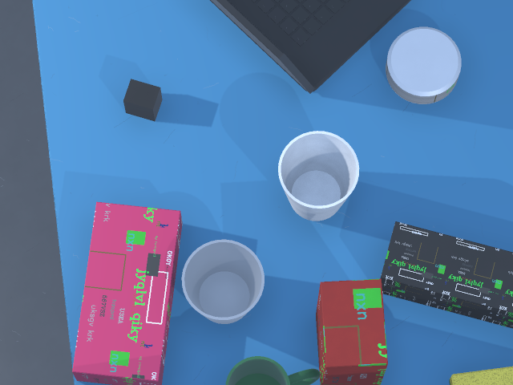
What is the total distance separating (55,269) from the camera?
286.8 centimetres

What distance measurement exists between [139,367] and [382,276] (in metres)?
0.28

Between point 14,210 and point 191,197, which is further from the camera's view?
point 14,210

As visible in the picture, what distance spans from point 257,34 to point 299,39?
0.754ft

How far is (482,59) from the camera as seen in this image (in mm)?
2094

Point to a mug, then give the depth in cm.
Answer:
(268, 374), 197.8 cm

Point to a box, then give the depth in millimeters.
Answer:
(351, 333), 1840 millimeters

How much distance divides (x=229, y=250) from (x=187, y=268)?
55 mm

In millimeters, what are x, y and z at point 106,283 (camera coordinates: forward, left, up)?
(1963, 164, -99)

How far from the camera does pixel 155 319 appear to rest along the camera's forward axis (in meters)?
1.95

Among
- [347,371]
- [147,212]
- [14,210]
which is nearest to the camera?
[347,371]

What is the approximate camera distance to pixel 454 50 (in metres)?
2.06

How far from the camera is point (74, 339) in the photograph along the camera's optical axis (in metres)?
2.00

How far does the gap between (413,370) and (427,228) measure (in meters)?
0.17

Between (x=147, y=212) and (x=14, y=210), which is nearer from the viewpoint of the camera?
(x=147, y=212)

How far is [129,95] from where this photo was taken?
203.6cm

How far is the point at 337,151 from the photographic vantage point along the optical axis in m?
1.99

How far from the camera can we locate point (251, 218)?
6.690ft

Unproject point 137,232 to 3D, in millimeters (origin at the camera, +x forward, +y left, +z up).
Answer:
(1979, 131, -44)
